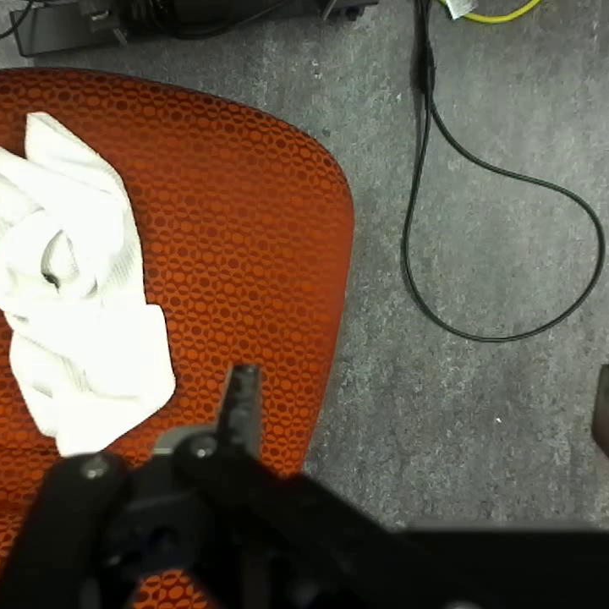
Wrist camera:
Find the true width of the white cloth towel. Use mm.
156 millimeters
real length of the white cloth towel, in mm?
325 millimeters
